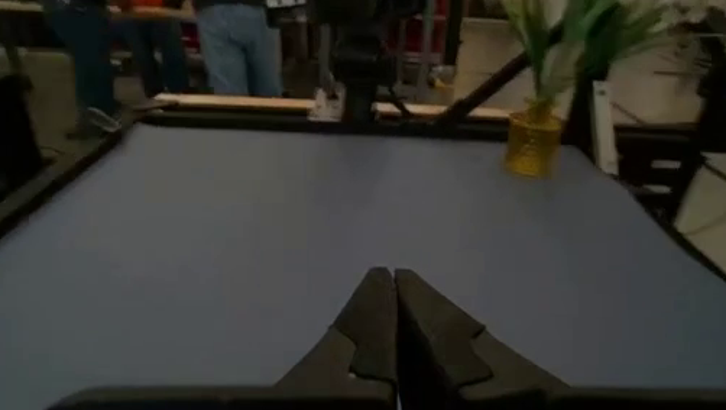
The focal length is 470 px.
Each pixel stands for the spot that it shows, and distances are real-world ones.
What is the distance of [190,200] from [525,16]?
1.664ft

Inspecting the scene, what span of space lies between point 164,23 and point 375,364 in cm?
343.2

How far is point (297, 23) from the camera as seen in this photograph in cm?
57.0

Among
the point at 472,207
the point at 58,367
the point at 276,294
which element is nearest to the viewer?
the point at 58,367

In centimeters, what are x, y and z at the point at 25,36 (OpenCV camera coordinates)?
(-245.2, -121.7, 334.9)

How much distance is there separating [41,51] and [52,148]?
118.7cm

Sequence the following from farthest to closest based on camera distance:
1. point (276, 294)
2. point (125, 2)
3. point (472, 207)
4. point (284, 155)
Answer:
point (125, 2)
point (284, 155)
point (472, 207)
point (276, 294)

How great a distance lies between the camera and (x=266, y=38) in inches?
86.89

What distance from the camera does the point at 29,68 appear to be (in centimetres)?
341.9

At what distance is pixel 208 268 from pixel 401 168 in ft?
1.062

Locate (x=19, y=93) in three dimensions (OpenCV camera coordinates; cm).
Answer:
(-172.6, -55.9, 231.3)

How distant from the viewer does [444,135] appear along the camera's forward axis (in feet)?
2.604

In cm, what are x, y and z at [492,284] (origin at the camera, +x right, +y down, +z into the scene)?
(12.3, 7.6, 44.6)

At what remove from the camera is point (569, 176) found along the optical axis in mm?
675

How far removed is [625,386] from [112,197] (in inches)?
22.10

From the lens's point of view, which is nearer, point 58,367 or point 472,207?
point 58,367

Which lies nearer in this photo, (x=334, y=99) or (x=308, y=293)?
(x=308, y=293)

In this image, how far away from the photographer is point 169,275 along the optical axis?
43.4cm

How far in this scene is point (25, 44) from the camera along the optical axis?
336.9 cm

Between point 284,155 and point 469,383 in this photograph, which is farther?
point 284,155

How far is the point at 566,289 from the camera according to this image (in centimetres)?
44.5

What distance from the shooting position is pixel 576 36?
55.0cm

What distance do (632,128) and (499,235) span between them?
477 mm
